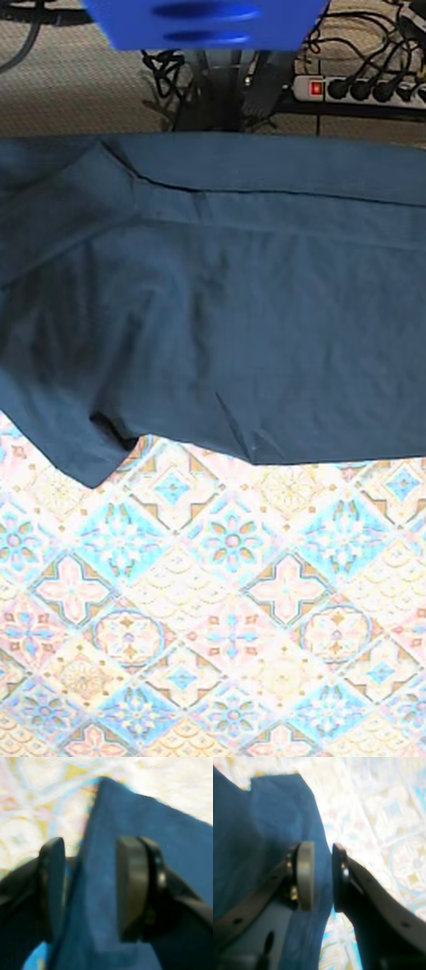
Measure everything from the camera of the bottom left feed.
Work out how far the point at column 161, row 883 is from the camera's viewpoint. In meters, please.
0.087 meters

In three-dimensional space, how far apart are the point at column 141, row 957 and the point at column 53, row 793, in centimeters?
15.0 centimeters

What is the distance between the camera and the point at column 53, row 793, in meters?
0.200 meters

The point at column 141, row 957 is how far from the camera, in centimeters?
19.9 centimeters

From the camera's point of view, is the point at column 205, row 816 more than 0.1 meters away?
Yes

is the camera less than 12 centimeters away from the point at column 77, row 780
No

